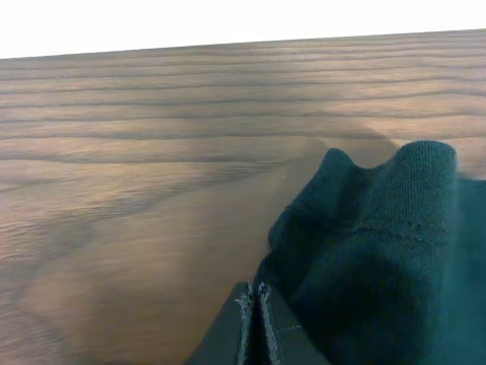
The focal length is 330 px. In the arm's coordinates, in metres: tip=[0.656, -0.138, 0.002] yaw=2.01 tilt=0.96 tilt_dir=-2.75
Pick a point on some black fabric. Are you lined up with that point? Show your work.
Black fabric: pixel (482, 295)
Where the gripper would land if lowered vertically: (253, 302)
Error right in the image ≈ 0.075 m
Error up in the image ≈ 0.002 m
Image right, in the arm's axes = (cos(yaw), sin(yaw)) = (cos(2.01), sin(2.01)) = (-0.425, 0.905)
Image up, in the arm's axes = (-sin(yaw), cos(yaw)) = (-0.905, -0.425)
Move = error right * image right + error up * image up = 0.075 * (-0.425, 0.905) + 0.002 * (-0.905, -0.425) = (-0.034, 0.067) m
Goal = tip + move = (0.656, -0.138) + (-0.034, 0.067) = (0.622, -0.071) m
Length of the move = sqrt((-0.034)^2 + 0.067^2) = 0.075 m
Lined up (within 0.02 m)? 0.075 >= 0.02, so no
